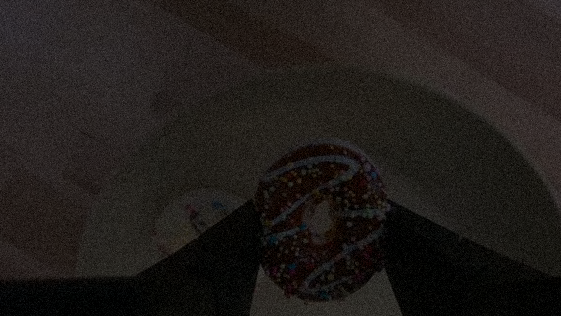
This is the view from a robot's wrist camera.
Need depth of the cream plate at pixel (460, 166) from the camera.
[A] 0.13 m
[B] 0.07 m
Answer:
A
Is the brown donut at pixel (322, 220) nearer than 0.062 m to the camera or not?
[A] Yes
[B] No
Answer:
B
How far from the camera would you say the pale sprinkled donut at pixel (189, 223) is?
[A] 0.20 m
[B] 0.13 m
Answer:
B
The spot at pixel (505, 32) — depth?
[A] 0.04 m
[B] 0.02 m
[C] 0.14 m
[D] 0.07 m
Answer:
C
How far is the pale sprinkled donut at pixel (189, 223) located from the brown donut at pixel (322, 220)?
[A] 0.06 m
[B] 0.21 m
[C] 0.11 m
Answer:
A
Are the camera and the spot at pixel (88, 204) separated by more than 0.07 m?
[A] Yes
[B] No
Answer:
A
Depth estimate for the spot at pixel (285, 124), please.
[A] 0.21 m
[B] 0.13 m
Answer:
B
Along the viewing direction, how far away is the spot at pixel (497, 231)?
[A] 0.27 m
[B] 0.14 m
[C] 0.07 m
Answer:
B
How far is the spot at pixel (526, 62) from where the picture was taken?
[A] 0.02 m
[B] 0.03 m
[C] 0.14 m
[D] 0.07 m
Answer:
C
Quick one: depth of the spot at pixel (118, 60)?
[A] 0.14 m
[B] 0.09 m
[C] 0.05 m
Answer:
A
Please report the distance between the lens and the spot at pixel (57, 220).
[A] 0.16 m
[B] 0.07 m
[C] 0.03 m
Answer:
A
